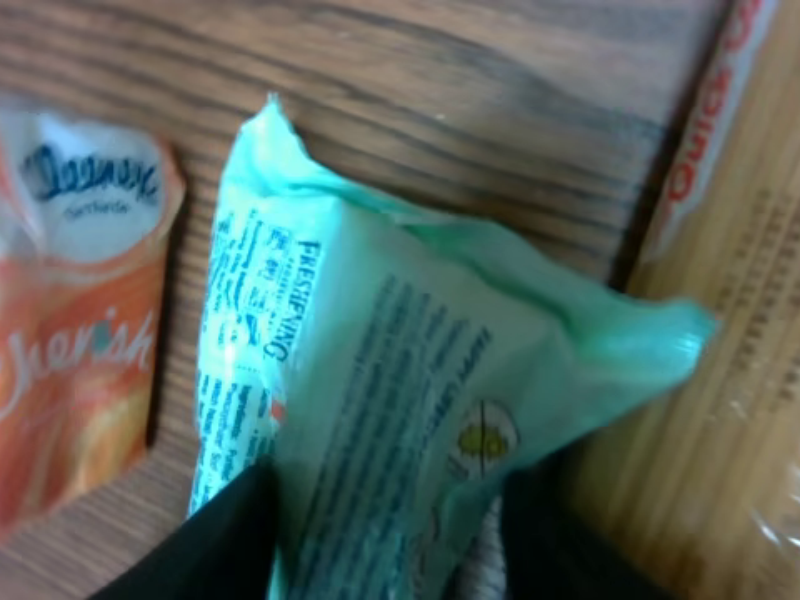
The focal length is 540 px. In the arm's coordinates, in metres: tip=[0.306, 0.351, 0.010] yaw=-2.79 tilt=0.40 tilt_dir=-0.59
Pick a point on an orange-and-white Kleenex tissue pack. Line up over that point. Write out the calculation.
Orange-and-white Kleenex tissue pack: pixel (22, 194)
Going straight down, the gripper lands at: (388, 495)
Error right in the picture ≈ -0.051 m
Error up in the picture ≈ 0.052 m
Picture right, in the arm's axes = (cos(yaw), sin(yaw)) = (cos(-2.79), sin(-2.79)) = (-0.939, -0.344)
Picture up, in the arm's axes = (-sin(yaw), cos(yaw)) = (0.344, -0.939)
Move = error right × picture right + error up × picture up = -0.051 × (-0.939, -0.344) + 0.052 × (0.344, -0.939) = (0.066, -0.031) m
Goal = tip + move = (0.306, 0.351) + (0.066, -0.031) = (0.372, 0.320) m
Length of the move = √(0.066² + (-0.031)²) = 0.073 m
Already lined up (within 0.02 m)? 0.073 ≥ 0.02, so no
